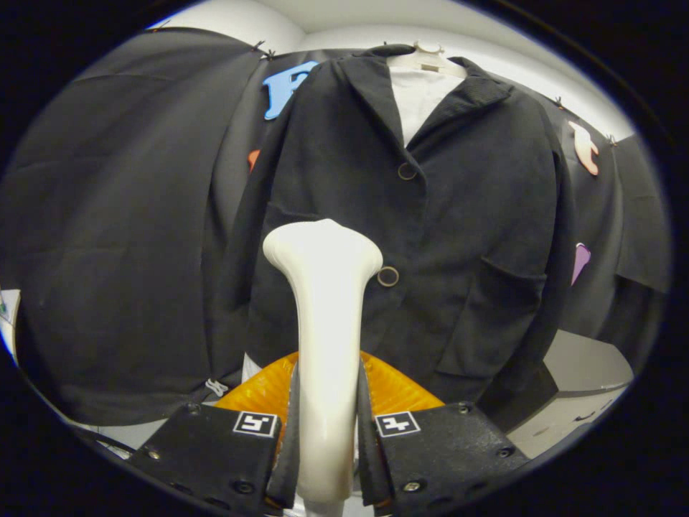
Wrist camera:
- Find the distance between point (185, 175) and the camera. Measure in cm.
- 56.0cm
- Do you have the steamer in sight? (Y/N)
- Y
